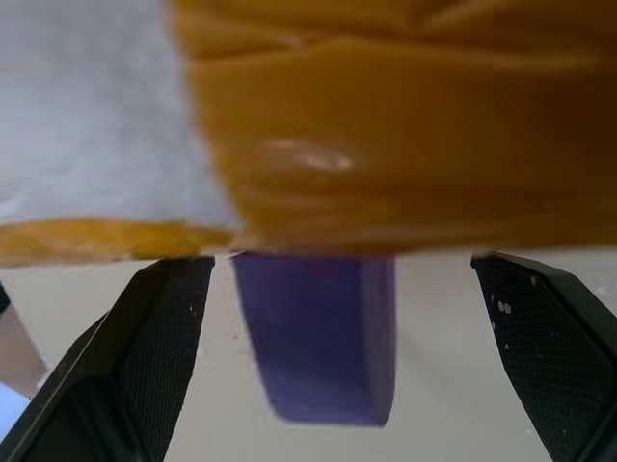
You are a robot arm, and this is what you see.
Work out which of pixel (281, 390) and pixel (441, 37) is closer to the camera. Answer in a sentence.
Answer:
I'd say pixel (441, 37).
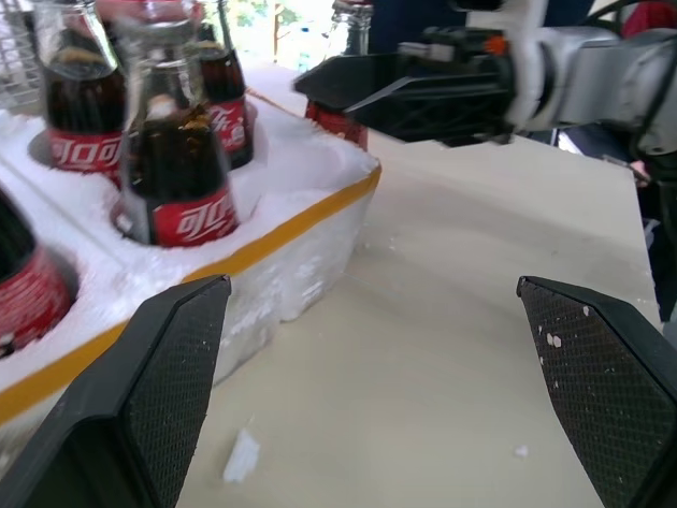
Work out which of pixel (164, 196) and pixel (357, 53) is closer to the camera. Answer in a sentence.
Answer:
I'd say pixel (164, 196).
